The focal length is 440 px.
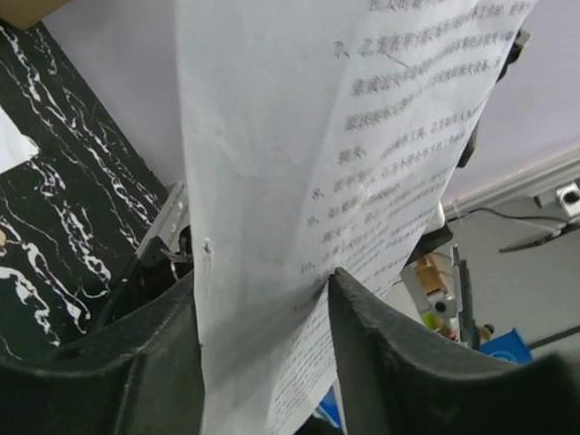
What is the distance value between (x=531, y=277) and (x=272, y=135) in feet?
11.220

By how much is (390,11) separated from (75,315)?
18.63 inches

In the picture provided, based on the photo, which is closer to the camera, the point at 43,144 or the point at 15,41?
the point at 43,144

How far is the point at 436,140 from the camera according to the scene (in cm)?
15.2

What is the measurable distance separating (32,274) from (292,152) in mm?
433

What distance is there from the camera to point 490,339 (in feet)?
8.863

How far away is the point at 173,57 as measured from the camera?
2.389 feet

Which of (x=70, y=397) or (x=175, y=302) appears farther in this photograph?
(x=175, y=302)

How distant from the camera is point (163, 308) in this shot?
0.323 ft

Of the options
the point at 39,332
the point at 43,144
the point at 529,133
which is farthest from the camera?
the point at 529,133

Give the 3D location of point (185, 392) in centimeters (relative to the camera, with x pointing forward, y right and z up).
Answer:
(10.5, -2.5, -4.2)

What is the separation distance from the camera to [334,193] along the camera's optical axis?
11.6 centimetres

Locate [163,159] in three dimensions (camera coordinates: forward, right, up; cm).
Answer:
(81.4, -23.8, 10.9)

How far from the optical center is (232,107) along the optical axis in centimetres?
8.7

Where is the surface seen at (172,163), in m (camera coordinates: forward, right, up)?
(0.817, -0.222, 0.102)

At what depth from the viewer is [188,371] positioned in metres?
0.108

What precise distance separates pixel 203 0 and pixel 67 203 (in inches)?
20.62

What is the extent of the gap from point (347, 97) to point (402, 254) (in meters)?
0.111

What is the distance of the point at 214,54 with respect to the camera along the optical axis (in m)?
0.080

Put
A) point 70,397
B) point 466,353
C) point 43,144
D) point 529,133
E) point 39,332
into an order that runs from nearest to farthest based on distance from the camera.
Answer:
1. point 70,397
2. point 466,353
3. point 39,332
4. point 43,144
5. point 529,133

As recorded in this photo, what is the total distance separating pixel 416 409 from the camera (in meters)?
0.061

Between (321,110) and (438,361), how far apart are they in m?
0.056
